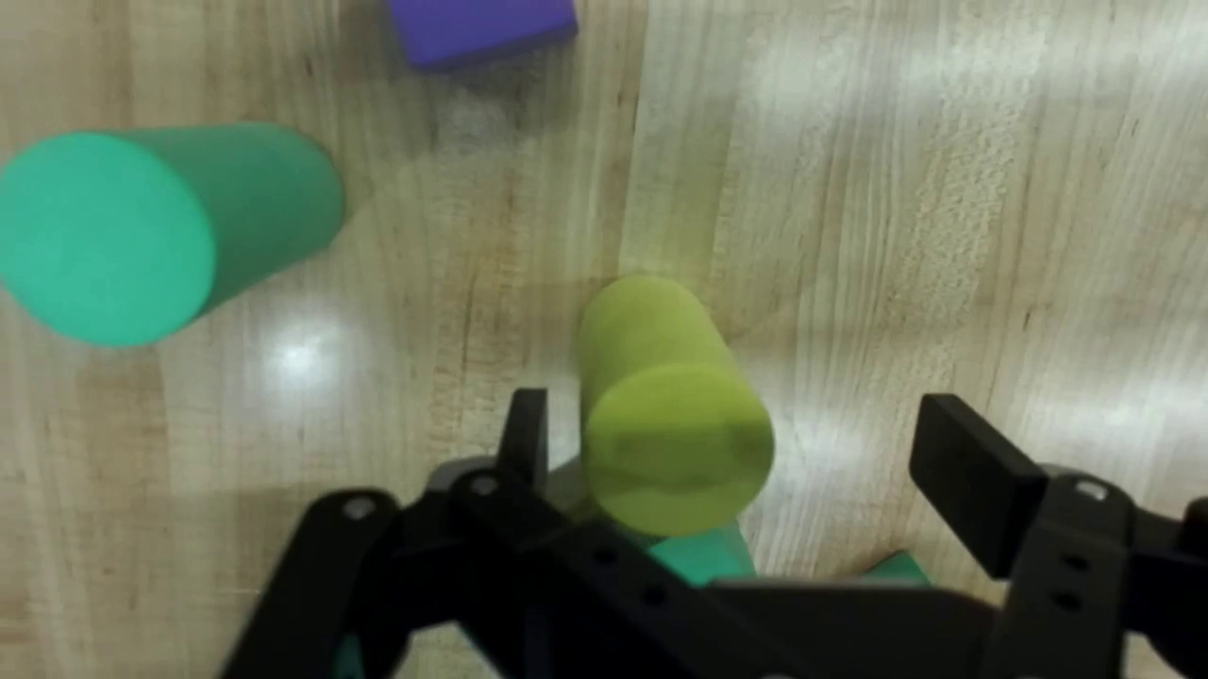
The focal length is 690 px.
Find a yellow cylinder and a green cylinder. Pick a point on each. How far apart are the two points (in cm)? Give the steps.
Yellow cylinder: at (674, 443), depth: about 13.3 cm
Green cylinder: at (103, 236), depth: about 11.9 cm
Gap in the image plane: about 10.7 cm
Depth gap = 13.3 - 11.9 = 1.4 cm
Straight-line distance = sqrt(gap in the image plane^2 + depth gap^2) = sqrt(10.7^2 + 1.4^2) = 10.8 cm
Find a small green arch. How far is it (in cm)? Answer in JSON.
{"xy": [708, 554], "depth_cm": 19.0}
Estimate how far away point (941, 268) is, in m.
0.203
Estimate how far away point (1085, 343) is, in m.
0.210
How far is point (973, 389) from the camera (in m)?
0.215
